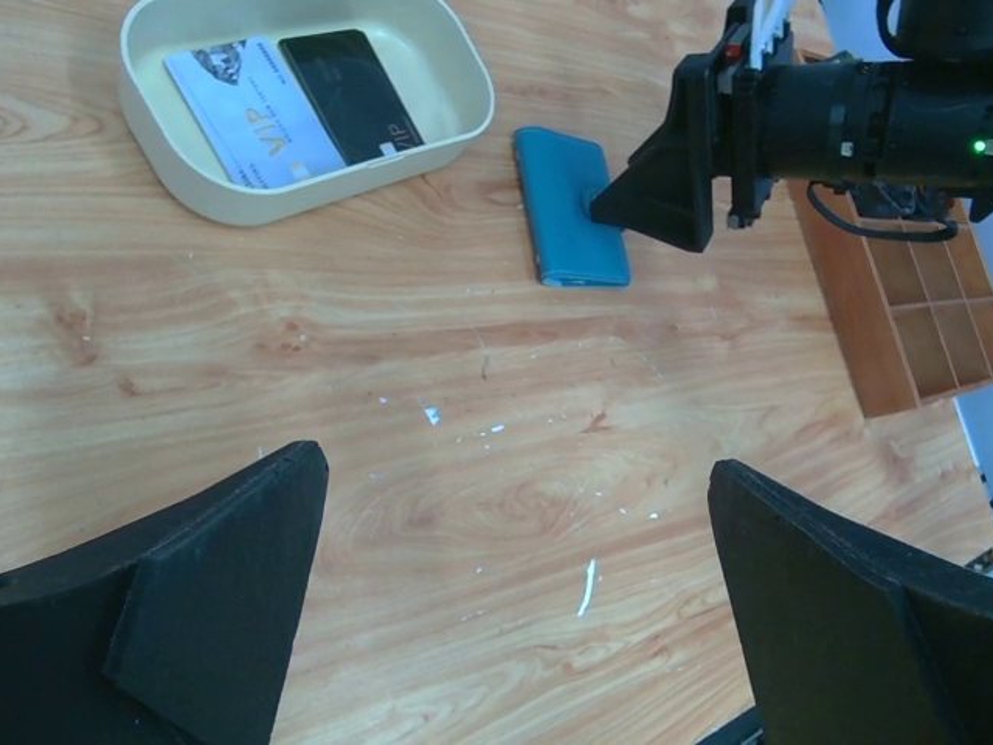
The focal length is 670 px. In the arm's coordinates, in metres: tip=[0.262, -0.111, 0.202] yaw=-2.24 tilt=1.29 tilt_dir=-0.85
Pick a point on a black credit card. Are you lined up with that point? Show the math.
Black credit card: at (332, 61)
Where the gripper would land if it went straight down: (287, 544)
Gap right in the picture ≈ -0.017 m, ignoring height (the point only appears right of the landing spot because of the viewpoint)
Gap up in the picture ≈ 0.263 m
Picture right, in the arm's axes = (cos(yaw), sin(yaw)) = (cos(-2.24), sin(-2.24)) = (-0.620, -0.784)
Picture up, in the arm's axes = (-sin(yaw), cos(yaw)) = (0.784, -0.620)
Move = gap right × picture right + gap up × picture up = -0.017 × (-0.620, -0.784) + 0.263 × (0.784, -0.620) = (0.217, -0.150) m
Target = tip + move = (0.262, -0.111) + (0.217, -0.150) = (0.479, -0.261) m
Distance to move = √(0.217² + (-0.150)²) = 0.264 m
Lined up (within 0.02 m)? 0.264 ≥ 0.02, so no
